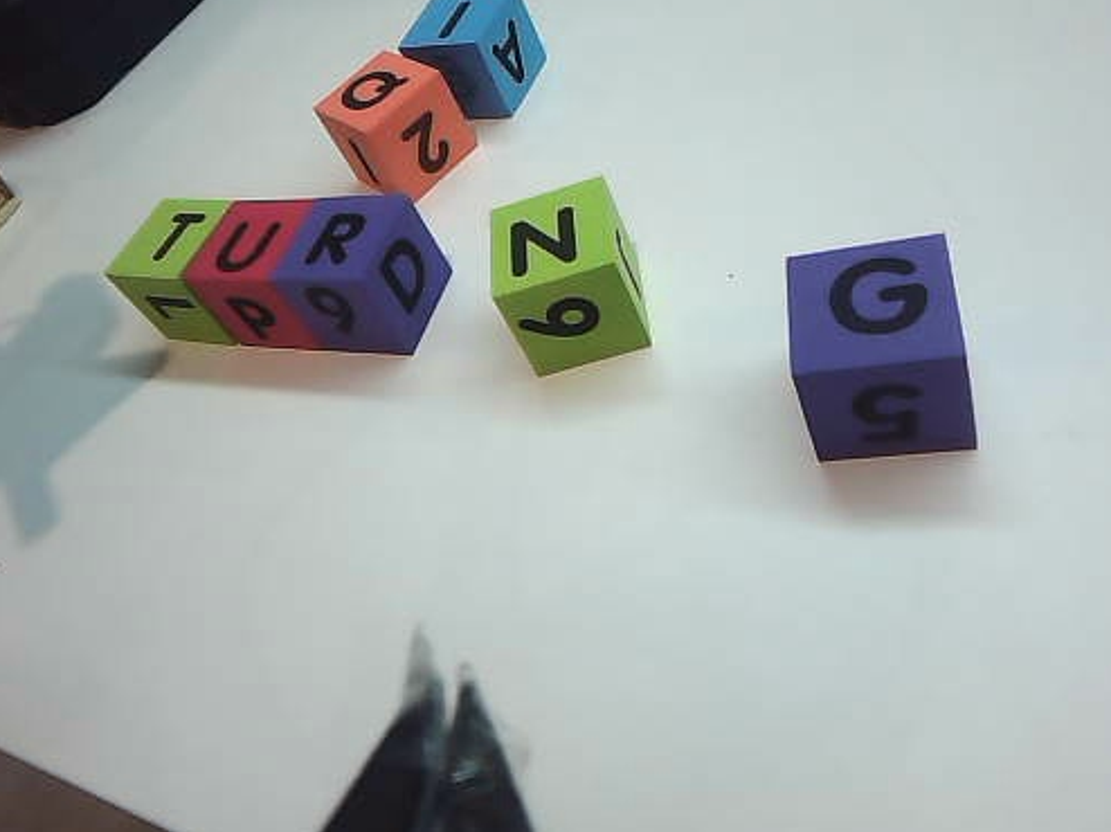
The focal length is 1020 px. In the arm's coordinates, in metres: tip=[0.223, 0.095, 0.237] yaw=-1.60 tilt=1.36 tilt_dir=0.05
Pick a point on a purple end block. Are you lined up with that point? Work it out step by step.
Purple end block: pixel (875, 333)
Going straight down, the gripper lands: below the picture
Offset right in the picture ≈ 0.054 m
Offset up in the picture ≈ 0.177 m
Picture right, in the arm's axes = (cos(yaw), sin(yaw)) = (cos(-1.60), sin(-1.60)) = (-0.029, -1.000)
Picture up, in the arm's axes = (-sin(yaw), cos(yaw)) = (1.000, -0.029)
Move = offset right × picture right + offset up × picture up = 0.054 × (-0.029, -1.000) + 0.177 × (1.000, -0.029) = (0.175, -0.059) m
New position = tip + move = (0.223, 0.095) + (0.175, -0.059) = (0.398, 0.036) m
Length of the move = √(0.175² + (-0.059)²) = 0.185 m
Lined up (within 0.02 m)? 0.185 ≥ 0.02, so no
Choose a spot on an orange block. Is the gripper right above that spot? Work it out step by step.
Orange block: pixel (396, 124)
Going straight down, the gripper lands: below the picture
Offset right in the picture ≈ -0.135 m
Offset up in the picture ≈ 0.377 m
Picture right, in the arm's axes = (cos(yaw), sin(yaw)) = (cos(-1.60), sin(-1.60)) = (-0.029, -1.000)
Picture up, in the arm's axes = (-sin(yaw), cos(yaw)) = (1.000, -0.029)
Move = offset right × picture right + offset up × picture up = -0.135 × (-0.029, -1.000) + 0.377 × (1.000, -0.029) = (0.381, 0.124) m
New position = tip + move = (0.223, 0.095) + (0.381, 0.124) = (0.604, 0.219) m
Length of the move = √(0.381² + 0.124²) = 0.401 m
Lined up (within 0.02 m)? 0.401 ≥ 0.02, so no
